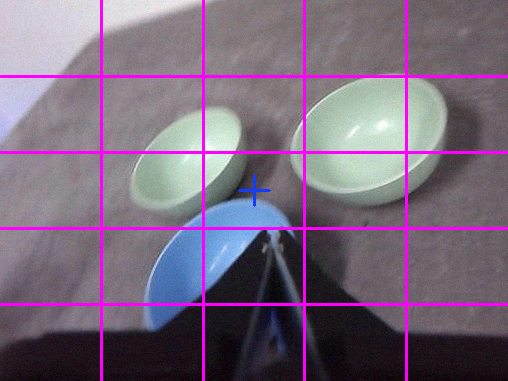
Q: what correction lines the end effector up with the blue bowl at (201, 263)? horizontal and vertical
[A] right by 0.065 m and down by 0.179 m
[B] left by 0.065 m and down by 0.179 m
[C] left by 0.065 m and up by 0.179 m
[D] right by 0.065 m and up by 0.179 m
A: B
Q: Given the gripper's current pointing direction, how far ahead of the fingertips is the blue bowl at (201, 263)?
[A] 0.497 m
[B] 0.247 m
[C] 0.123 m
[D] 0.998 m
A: B
